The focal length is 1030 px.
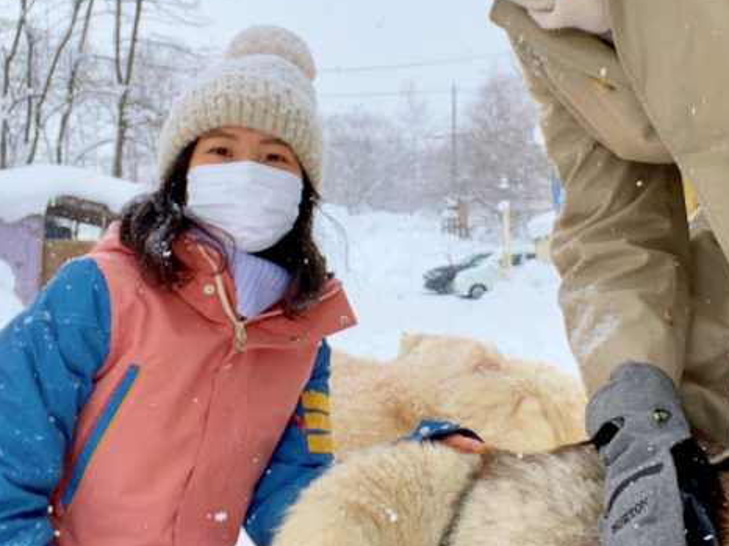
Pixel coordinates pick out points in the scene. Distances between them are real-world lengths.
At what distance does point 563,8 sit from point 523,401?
2.56 metres

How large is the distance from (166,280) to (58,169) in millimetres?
13937

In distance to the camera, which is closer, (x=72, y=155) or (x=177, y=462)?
(x=177, y=462)

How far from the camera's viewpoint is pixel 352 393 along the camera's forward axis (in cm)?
472

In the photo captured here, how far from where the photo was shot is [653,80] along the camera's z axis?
1.98 meters

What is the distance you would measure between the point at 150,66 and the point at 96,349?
2510 centimetres

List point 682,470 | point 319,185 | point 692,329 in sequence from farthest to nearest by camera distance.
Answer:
point 319,185, point 692,329, point 682,470

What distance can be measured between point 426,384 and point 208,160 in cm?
229

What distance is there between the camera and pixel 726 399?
234 centimetres

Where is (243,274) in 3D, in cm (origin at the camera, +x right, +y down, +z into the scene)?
(-31, 0, 268)

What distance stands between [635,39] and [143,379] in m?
1.36

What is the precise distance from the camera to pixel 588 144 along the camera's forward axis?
2.46 metres

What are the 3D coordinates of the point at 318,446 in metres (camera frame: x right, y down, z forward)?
(-0.12, 0.47, 2.86)

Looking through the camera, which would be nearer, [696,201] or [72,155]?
[696,201]

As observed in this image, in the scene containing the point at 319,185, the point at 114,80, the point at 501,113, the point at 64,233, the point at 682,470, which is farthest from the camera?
the point at 501,113

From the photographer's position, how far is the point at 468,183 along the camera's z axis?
197ft

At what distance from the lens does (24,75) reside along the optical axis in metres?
26.8

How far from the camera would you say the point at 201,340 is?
8.35 ft

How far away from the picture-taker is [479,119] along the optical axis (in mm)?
61346

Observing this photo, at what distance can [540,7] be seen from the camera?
216cm

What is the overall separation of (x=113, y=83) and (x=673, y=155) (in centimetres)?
2534

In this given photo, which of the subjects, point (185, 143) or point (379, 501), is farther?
point (185, 143)

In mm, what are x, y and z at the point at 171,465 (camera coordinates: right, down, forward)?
(-452, 449, 2504)
